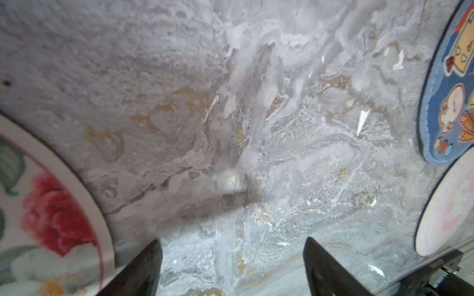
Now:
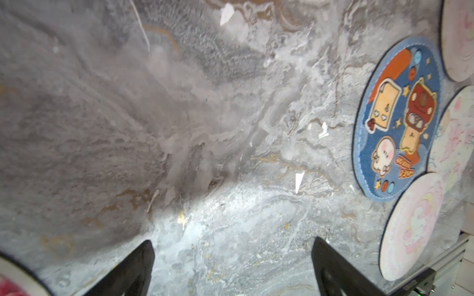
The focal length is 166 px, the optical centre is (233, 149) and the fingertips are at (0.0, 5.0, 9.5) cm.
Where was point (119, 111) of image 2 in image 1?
out of view
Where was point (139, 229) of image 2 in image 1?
[194, 143]
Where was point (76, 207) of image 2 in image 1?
[126, 97]
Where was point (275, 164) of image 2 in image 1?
[343, 92]
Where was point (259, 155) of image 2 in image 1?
[329, 76]
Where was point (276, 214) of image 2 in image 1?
[333, 157]
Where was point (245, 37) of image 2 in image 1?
out of view
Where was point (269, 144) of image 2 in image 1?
[341, 65]
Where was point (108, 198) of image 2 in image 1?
[163, 93]
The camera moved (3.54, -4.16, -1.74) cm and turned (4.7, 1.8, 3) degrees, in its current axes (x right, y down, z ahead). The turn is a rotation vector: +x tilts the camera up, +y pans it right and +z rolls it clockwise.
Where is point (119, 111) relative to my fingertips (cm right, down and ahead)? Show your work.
Match in image 1: out of view, so can't triangulate
Depth ≈ 8.8 cm
Right of the camera = (x − centre x) × depth / focal length = (119 − 233) × 8.8 / 166 = -6.0 cm
Down from the camera = (y − centre y) × depth / focal length = (111 − 149) × 8.8 / 166 = -2.0 cm
From the fingertips = (right, down, depth) − fingertips = (-6.0, -2.0, 8.8) − (0.0, 5.0, 9.5) = (-6.0, -7.0, -0.7) cm
Between the fingers? no
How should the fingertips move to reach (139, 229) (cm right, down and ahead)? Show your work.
Match in image 1: (194, 143)
Lens distortion: small
Without the rotation = (194, 143) rotated by (-4.7, -1.8, -3) degrees = (189, 159)
Disparity in y = 159 − 229 = -70 px
Pixels from centre = 159 − 149 = 10 px
Depth = (focal length × move down − pixels from centre × move ahead) / disparity = (166 × (-4.16) − 10 × (-1.74)) / (-70) = (-690.56 − (-17.4)) / (-70) = -673.16 / (-70) = 9.6 cm
Right of the camera ≈ -5.4 cm
Down from the camera ≈ 4.3 cm
From the fingertips = (right, down, depth) − fingertips = (-5.4, 4.3, 9.6) − (0.0, 5.0, 9.5) = (-5.4, -0.7, 0.1) cm
Between the fingers? no
